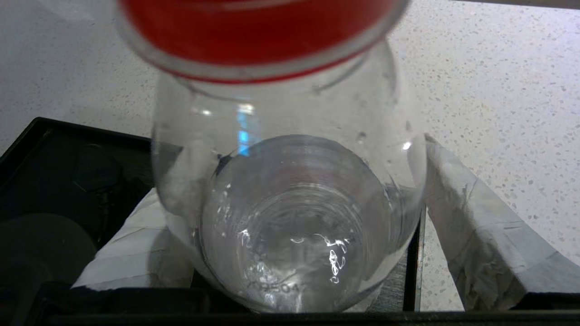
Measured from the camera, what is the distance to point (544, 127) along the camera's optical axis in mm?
241

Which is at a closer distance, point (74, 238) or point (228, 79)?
point (74, 238)

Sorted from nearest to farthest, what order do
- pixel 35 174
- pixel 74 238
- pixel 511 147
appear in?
pixel 74 238 < pixel 511 147 < pixel 35 174

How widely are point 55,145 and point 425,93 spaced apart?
352 mm

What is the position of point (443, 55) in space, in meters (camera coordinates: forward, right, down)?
(0.295, 0.156, -0.111)

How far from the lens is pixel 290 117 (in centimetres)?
25.6

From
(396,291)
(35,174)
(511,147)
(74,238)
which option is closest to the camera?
(396,291)

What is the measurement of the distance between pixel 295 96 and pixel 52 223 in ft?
0.712

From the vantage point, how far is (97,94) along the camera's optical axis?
0.317m

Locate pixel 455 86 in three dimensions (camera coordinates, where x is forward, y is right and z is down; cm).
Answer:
(27.2, 15.4, -7.3)

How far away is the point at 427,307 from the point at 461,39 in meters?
0.270

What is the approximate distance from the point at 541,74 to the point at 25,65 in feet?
1.870

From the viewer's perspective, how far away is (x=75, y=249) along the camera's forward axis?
20.4 cm

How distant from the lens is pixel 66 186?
25.3 centimetres

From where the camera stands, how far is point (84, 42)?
0.372 m

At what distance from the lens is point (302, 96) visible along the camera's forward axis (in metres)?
0.267

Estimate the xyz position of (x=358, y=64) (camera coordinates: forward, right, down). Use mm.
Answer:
(279, 65, -95)

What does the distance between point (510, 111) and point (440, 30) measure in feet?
0.395

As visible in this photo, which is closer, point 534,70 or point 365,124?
point 365,124

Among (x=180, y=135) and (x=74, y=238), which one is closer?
(x=74, y=238)

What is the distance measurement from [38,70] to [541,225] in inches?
20.75

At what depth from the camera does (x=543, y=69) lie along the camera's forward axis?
273mm

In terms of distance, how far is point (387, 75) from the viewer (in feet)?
0.889
